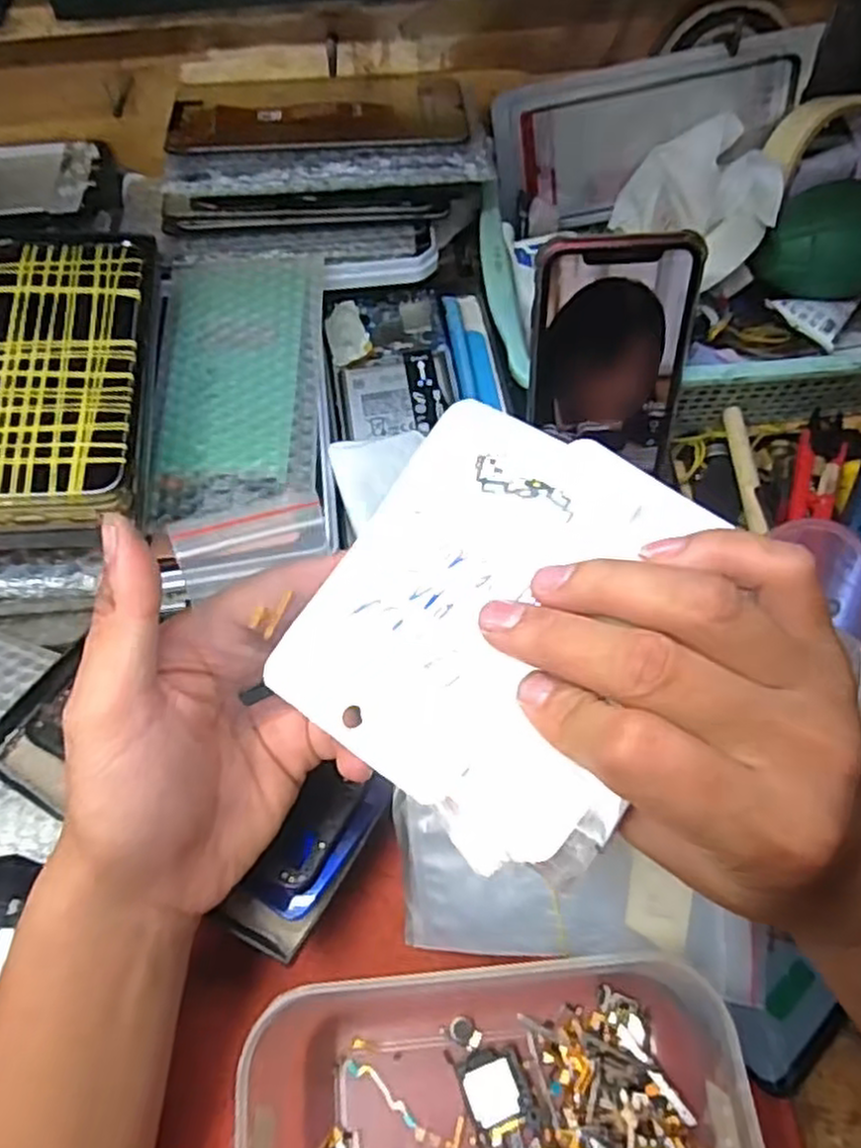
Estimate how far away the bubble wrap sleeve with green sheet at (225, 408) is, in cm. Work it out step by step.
Edge pixels: (241, 256), (230, 510)
Physical size ≈ 13.3 cm
Size in the image = sqrt((241 - 230)^2 + (510 - 256)^2) = 254 px
Focal length ≈ 750 px
Distance from the camera = focal length * physical size / size in the image = 750 * 13.3 / 254 = 39.3 cm
